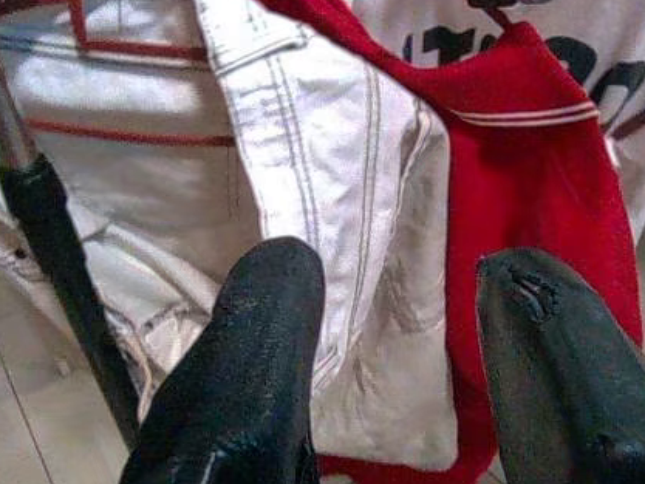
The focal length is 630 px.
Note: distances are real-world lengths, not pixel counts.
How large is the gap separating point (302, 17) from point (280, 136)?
0.116 m

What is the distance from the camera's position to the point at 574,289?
7.7cm

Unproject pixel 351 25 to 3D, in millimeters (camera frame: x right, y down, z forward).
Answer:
(18, -134, 385)

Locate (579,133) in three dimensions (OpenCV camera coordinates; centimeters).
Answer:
(16.0, -6.7, 38.3)

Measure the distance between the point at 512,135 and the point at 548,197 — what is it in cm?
5.2

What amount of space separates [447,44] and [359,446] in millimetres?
395

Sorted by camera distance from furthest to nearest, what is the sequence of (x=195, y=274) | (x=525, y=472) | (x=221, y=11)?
(x=195, y=274), (x=221, y=11), (x=525, y=472)

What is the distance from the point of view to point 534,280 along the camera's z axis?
0.080 m

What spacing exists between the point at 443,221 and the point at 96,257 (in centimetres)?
23.8

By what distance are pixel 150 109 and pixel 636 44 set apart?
0.455 metres

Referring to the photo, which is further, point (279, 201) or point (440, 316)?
point (440, 316)

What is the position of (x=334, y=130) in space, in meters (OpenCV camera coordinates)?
(0.007, -0.058, 0.330)

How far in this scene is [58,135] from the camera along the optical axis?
39.0cm

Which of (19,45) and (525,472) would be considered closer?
(525,472)

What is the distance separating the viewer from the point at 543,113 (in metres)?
0.379

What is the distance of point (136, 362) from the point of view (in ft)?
1.466

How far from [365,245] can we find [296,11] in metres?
0.166

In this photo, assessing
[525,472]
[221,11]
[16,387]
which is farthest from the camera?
[16,387]

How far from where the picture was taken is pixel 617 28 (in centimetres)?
56.2

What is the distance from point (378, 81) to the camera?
0.325m

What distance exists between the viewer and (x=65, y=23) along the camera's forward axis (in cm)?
35.6

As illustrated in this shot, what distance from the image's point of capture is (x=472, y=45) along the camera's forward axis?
1.877 ft

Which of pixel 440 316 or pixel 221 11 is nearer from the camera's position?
pixel 221 11
